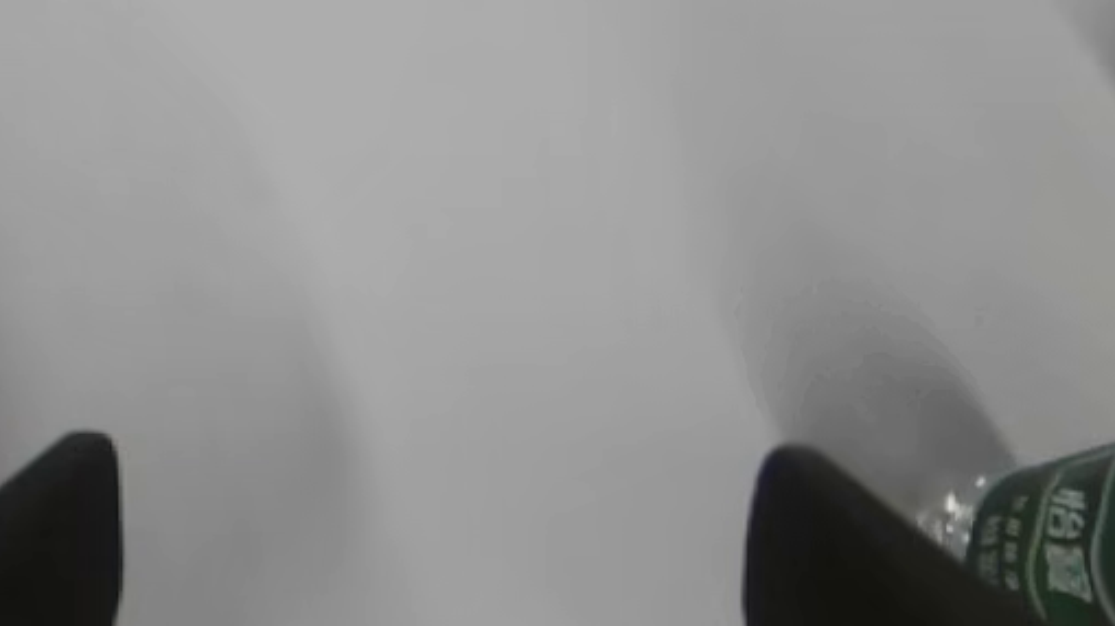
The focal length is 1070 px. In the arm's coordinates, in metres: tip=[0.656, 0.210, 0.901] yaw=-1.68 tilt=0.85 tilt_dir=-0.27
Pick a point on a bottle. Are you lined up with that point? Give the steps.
Bottle: at (1063, 543)
Where the gripper would land if it went straight down: (336, 611)
Error right in the image ≈ 0.145 m
Error up in the image ≈ 0.013 m
Image right, in the arm's axes = (cos(yaw), sin(yaw)) = (cos(-1.68), sin(-1.68)) = (-0.109, -0.994)
Image up, in the arm's axes = (-sin(yaw), cos(yaw)) = (0.994, -0.109)
Move = error right · image right + error up · image up = 0.145 · (-0.109, -0.994) + 0.013 · (0.994, -0.109) = (-0.003, -0.146) m
Target = tip + move = (0.656, 0.210) + (-0.003, -0.146) = (0.653, 0.064) m
Length of the move = √((-0.003)² + (-0.146)²) = 0.146 m
Lined up (within 0.02 m)? 0.146 ≥ 0.02, so no
